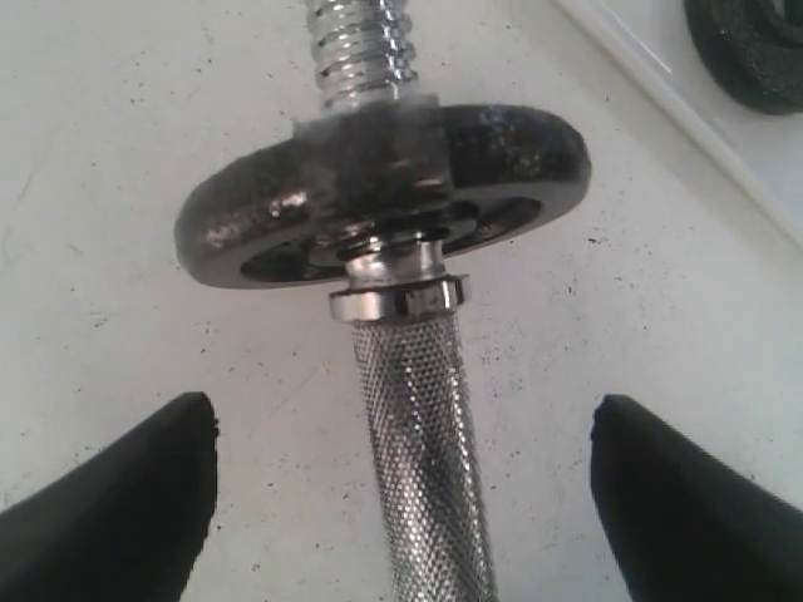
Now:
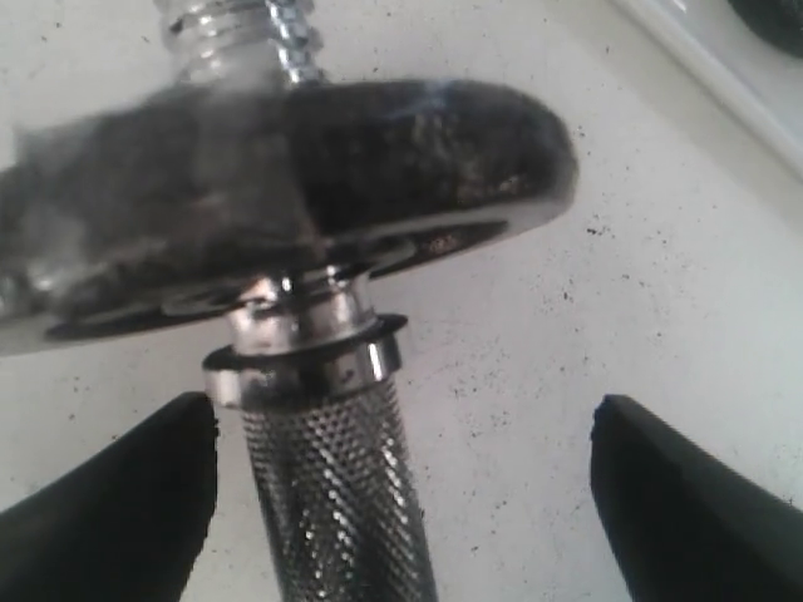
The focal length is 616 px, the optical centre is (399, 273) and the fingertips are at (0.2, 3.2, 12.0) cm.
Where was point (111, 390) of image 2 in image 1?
[232, 334]
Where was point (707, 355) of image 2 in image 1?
[683, 348]
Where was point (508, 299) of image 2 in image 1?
[526, 288]
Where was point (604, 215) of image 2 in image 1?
[602, 228]
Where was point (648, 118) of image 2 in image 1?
[639, 154]
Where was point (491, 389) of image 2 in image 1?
[510, 360]
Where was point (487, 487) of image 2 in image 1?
[504, 438]
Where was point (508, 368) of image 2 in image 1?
[524, 344]
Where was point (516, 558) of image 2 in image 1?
[525, 499]
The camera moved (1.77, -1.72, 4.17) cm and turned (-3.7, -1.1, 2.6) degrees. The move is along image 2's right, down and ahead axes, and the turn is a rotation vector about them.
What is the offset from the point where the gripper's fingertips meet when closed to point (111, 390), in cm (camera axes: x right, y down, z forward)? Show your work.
Same point in image 1: (232, 334)
Lens distortion: small
Without the rotation = (232, 334) rotated by (3.7, 1.1, -2.6) degrees = (247, 301)
Shift in x = 247 - 111 = 136 px
Pixels from centre = 247 - 399 = -152 px
Depth = (focal length · move right - pixels from centre · move ahead) / shift = (616 · 1.77 - (-152) · 4.17) / 136 = (1090.32 - (-633.84)) / 136 = 1724.16 / 136 = 12.7 cm
Right of the camera = (x - centre x) · depth / focal length = (111 - 399) · 12.7 / 616 = -5.9 cm
Down from the camera = (y - centre y) · depth / focal length = (390 - 273) · 12.7 / 616 = 2.4 cm
Offset = (right, down, depth) - fingertips = (-5.9, 2.4, 12.7) - (0.2, 3.2, 12.0) = (-6.1, -0.8, 0.7) cm
Between the fingers? no
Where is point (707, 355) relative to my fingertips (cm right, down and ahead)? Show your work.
Same point in image 1: (683, 348)
Lens distortion: small
Without the rotation = (683, 348) rotated by (3.7, 1.1, -2.6) degrees = (698, 295)
Shift in y = 295 - 355 = -60 px
Pixels from centre = 295 - 273 = 22 px
Depth = (focal length · move down - pixels from centre · move ahead) / shift = (616 · (-1.72) - 22 · 4.17) / (-60) = (-1059.52 - 91.74) / (-60) = -1151.26 / (-60) = 19.2 cm
Right of the camera = (x - centre x) · depth / focal length = (707 - 399) · 19.2 / 616 = 9.6 cm
Down from the camera = (y - centre y) · depth / focal length = (355 - 273) · 19.2 / 616 = 2.6 cm
Offset = (right, down, depth) - fingertips = (9.6, 2.6, 19.2) - (0.2, 3.2, 12.0) = (9.4, -0.6, 7.2) cm
Between the fingers? no
